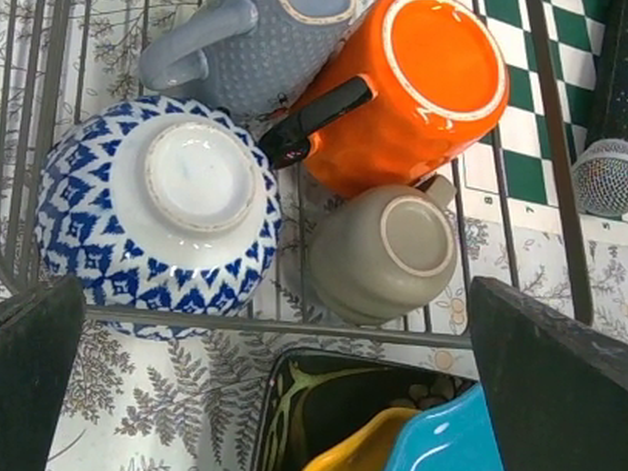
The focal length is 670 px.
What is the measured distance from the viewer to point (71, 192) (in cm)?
26.5

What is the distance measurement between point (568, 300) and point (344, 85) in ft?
0.838

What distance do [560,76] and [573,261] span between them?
26.7 cm

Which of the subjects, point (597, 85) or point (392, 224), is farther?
point (597, 85)

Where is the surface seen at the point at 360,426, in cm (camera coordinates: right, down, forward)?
(2.1, 9.1, 32.1)

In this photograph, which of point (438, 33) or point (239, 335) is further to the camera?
point (239, 335)

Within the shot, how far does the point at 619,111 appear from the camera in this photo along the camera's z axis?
0.495m

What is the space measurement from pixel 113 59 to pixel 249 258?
0.493ft

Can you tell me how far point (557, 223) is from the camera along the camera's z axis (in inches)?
18.83

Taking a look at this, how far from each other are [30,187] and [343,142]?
0.155m

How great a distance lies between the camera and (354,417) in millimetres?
320

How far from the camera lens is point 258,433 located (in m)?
0.283

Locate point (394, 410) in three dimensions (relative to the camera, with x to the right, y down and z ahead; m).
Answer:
(0.037, 0.081, 0.315)

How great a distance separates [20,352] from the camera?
0.114m

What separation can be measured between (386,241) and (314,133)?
0.203 feet

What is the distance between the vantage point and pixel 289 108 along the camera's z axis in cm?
35.2

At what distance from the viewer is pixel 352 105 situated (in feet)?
0.984

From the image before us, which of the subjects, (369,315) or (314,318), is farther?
(314,318)

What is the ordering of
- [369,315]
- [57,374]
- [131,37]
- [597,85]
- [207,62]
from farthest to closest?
[597,85]
[131,37]
[369,315]
[207,62]
[57,374]

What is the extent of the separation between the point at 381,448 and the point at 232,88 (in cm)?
18.1

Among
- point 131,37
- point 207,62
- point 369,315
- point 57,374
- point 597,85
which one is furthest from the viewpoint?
point 597,85

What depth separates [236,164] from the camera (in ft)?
0.915

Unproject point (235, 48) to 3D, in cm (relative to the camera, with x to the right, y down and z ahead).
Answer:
(-3.6, -8.5, 29.6)
